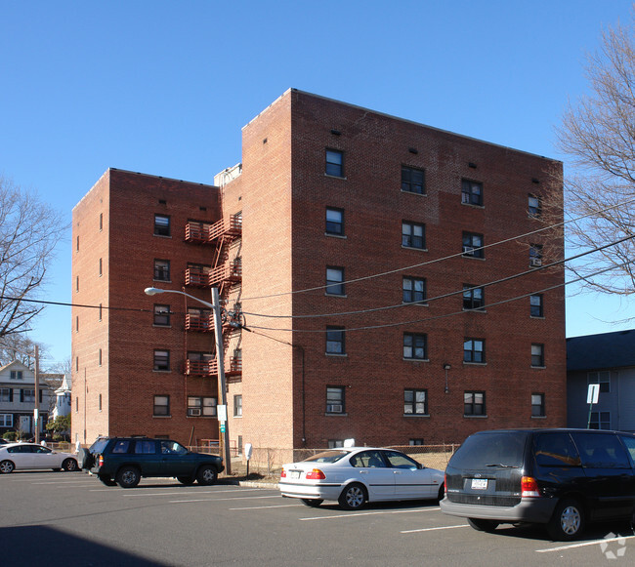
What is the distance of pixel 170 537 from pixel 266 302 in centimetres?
2373

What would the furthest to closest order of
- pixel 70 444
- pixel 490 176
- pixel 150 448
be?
pixel 70 444, pixel 490 176, pixel 150 448

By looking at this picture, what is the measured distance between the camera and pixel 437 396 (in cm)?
3756

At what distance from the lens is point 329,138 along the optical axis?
35.9m

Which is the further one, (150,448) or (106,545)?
(150,448)

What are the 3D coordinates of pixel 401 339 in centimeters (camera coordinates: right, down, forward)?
(411, 274, 3678)

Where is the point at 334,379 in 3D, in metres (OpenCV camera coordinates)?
(0.79, 4.41, 34.47)

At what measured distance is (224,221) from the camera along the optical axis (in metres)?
45.1

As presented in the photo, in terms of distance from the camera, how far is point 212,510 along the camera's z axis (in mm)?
16984

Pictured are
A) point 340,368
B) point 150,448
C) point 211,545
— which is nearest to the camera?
point 211,545

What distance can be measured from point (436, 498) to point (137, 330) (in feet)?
94.9

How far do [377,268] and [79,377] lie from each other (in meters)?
23.6

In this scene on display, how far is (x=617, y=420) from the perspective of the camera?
4569 cm

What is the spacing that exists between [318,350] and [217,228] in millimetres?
14253

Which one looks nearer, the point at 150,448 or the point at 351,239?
the point at 150,448

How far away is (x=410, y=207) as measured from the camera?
3822cm

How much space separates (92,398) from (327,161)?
21.8m

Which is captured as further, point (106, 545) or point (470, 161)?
point (470, 161)

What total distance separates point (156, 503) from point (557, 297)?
30.5m

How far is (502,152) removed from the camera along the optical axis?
138 feet

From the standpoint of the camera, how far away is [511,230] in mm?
41656

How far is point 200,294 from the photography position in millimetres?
46750

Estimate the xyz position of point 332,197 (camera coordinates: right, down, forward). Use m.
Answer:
(0.72, -4.10, 35.69)
